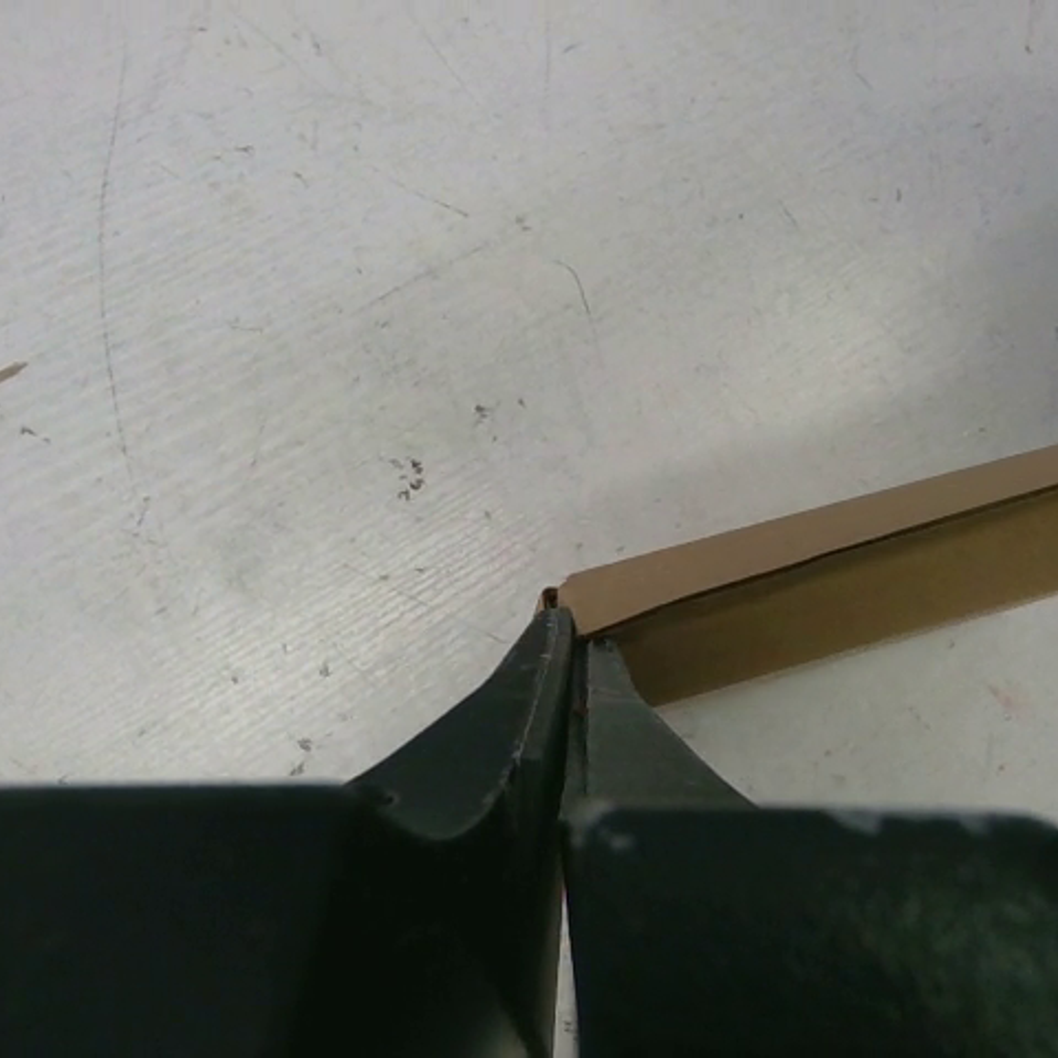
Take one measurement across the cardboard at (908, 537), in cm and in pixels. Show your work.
True size ≈ 2.7 cm
Edges: (895, 488), (933, 624)
Size in pixels = √((933 - 895)² + (624 - 488)²) = 141 px
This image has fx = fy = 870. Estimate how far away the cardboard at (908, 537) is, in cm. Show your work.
Distance = focal length × true size / size in pixels = 870 × 2.7 / 141 = 16.7 cm
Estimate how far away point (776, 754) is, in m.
0.23
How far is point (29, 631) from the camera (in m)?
0.22
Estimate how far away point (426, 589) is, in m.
0.23
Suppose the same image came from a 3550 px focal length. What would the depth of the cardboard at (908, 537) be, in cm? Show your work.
Distance = focal length × true size / size in pixels = 3550 × 2.7 / 141 = 68.0 cm
